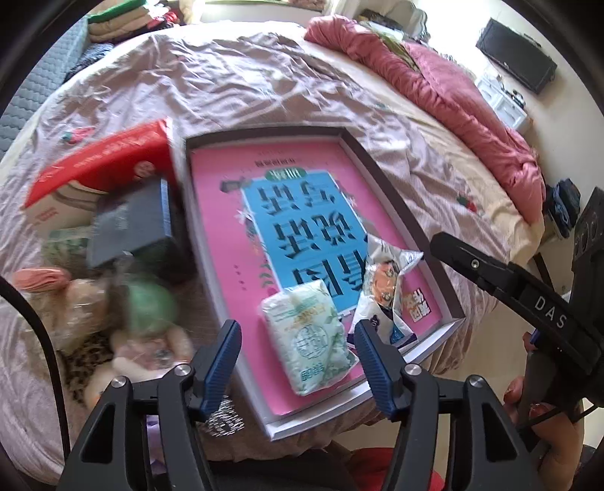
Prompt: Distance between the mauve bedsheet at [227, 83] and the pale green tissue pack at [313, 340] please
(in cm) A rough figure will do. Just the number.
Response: 48

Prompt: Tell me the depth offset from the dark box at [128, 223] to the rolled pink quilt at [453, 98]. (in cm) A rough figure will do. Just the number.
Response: 35

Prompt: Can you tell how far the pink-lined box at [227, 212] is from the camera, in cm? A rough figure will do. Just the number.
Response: 22

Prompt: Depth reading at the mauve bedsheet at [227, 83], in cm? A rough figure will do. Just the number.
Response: 35

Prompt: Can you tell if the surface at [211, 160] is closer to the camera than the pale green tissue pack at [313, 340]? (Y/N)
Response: N

